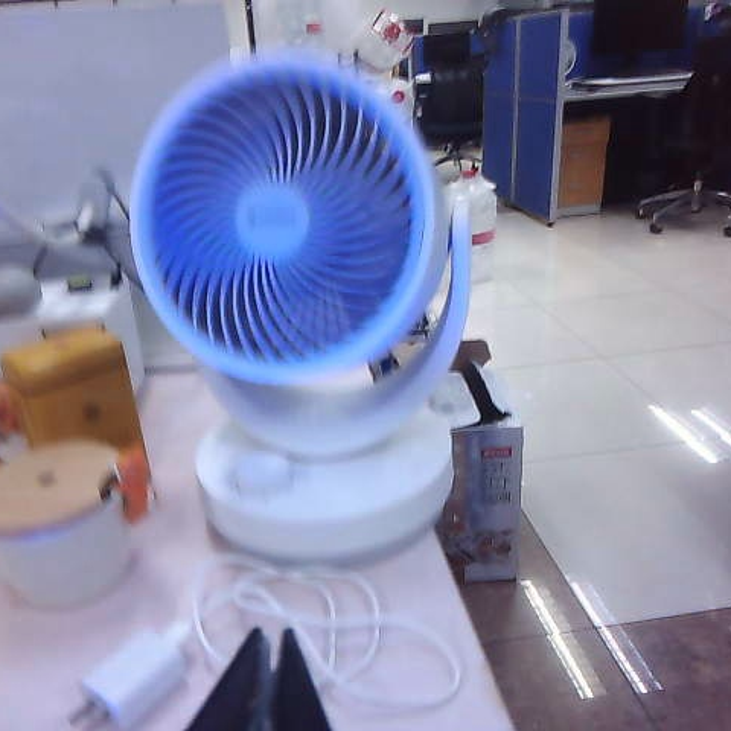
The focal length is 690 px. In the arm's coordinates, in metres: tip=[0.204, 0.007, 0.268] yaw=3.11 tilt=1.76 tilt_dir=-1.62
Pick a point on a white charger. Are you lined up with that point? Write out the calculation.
White charger: pixel (131, 676)
Spot straight below the gripper: below the image
Offset right in the image ~ -0.131 m
Offset up in the image ~ 0.225 m
Image right, in the arm's axes = (cos(yaw), sin(yaw)) = (cos(3.11), sin(3.11)) = (-1.000, 0.032)
Image up, in the arm's axes = (-sin(yaw), cos(yaw)) = (-0.032, -1.000)
Move = offset right * image right + offset up * image up = -0.131 * (-1.000, 0.032) + 0.225 * (-0.032, -1.000) = (0.124, -0.229) m
Target = tip + move = (0.204, 0.007) + (0.124, -0.229) = (0.328, -0.222) m
Length of the move = sqrt(0.124**2 + (-0.229)**2) = 0.260 m
Lined up (within 0.02 m)? 0.260 >= 0.02, so no
